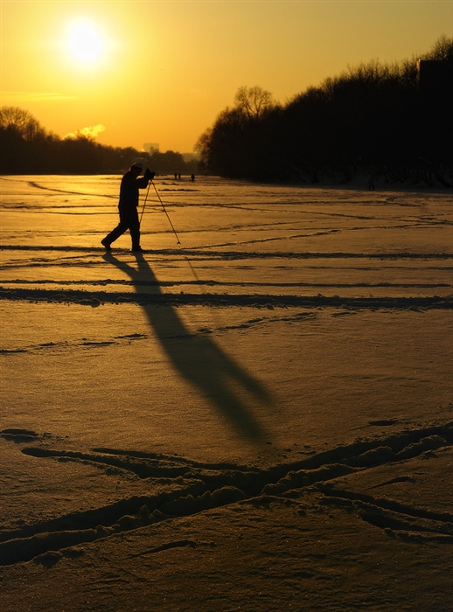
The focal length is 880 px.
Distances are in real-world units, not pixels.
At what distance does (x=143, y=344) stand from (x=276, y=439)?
8.13ft

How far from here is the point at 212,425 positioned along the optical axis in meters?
4.62

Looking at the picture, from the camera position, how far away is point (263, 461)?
13.4ft

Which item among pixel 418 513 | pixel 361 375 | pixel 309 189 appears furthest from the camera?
pixel 309 189

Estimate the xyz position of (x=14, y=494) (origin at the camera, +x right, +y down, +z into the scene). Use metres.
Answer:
(-0.89, 0.79, 3.67)

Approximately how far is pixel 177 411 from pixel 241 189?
4394 centimetres

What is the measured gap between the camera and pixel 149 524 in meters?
3.44

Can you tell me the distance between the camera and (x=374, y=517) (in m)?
3.50

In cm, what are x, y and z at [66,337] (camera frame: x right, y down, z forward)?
(-125, 25, 687)

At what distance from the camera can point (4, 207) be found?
2550 centimetres

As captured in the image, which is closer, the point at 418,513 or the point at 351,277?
the point at 418,513

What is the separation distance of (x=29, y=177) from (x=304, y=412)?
68135mm

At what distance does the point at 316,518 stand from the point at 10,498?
1.26 metres

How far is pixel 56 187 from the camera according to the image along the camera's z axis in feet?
147

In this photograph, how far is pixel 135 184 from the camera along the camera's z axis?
1359 centimetres

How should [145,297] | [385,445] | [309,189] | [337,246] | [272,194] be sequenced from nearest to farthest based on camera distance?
1. [385,445]
2. [145,297]
3. [337,246]
4. [272,194]
5. [309,189]

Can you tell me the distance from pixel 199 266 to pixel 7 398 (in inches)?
266

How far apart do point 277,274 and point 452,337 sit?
4.14m

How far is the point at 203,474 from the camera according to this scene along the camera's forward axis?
390 centimetres

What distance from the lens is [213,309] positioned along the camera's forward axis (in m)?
8.24

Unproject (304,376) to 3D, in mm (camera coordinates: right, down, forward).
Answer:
(501, 450, 5617)

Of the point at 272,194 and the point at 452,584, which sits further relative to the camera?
the point at 272,194
